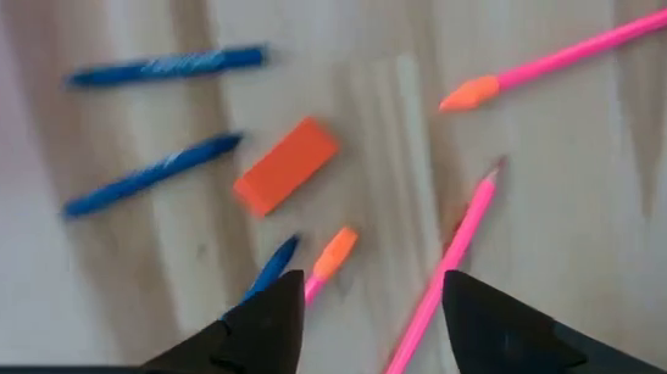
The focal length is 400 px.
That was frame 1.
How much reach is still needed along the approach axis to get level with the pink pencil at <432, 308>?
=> 3.0 inches.
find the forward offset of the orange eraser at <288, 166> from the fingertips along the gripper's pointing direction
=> 3.4 inches.
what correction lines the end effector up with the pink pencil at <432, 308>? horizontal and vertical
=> 1.3 inches right, then 2.1 inches down.
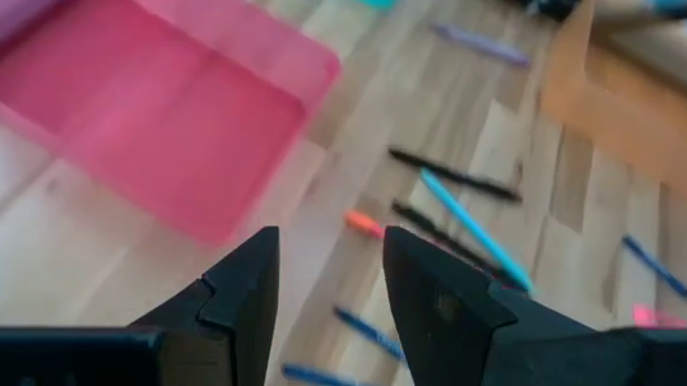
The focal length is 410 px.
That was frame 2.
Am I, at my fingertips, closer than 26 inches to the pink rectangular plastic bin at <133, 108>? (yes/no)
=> Yes.
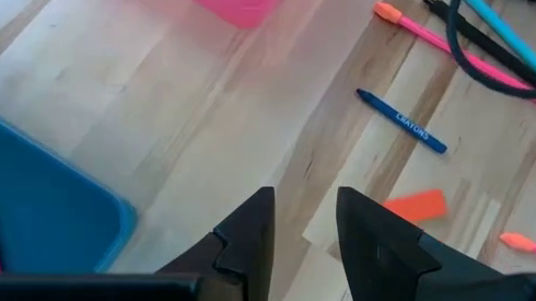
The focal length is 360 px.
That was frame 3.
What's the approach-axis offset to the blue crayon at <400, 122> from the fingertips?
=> 7.4 inches.
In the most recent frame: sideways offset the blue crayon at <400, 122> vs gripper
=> 3.6 inches right.
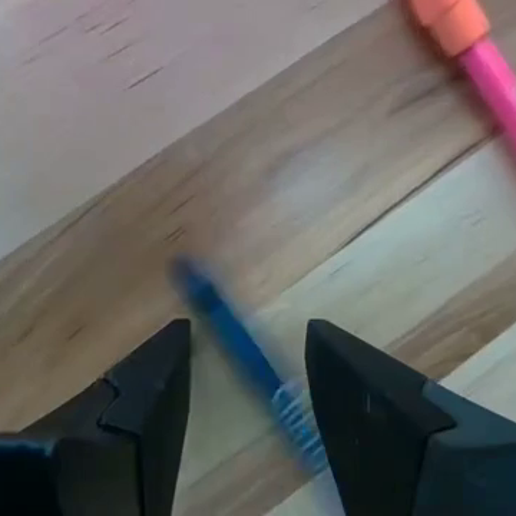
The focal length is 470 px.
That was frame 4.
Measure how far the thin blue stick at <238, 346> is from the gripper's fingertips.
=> 0.2 inches.
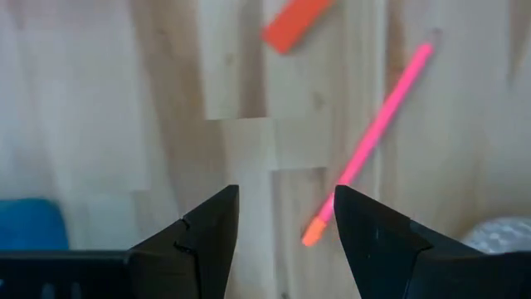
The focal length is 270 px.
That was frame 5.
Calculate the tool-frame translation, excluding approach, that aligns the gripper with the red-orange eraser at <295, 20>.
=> 0.4 inches right, then 3.1 inches up.
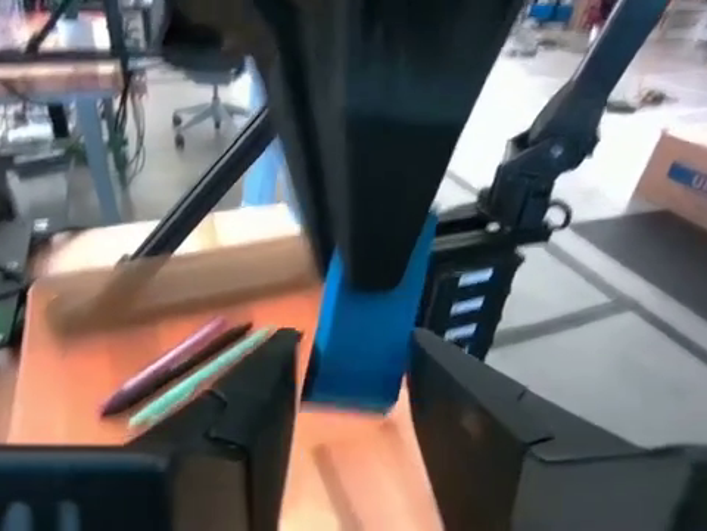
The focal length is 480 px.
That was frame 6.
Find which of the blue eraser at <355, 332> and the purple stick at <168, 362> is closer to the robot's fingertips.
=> The blue eraser.
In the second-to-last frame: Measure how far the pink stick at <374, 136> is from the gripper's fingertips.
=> 5.0 inches.
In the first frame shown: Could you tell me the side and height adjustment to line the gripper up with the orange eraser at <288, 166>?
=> 1.5 inches left, then 0.7 inches up.
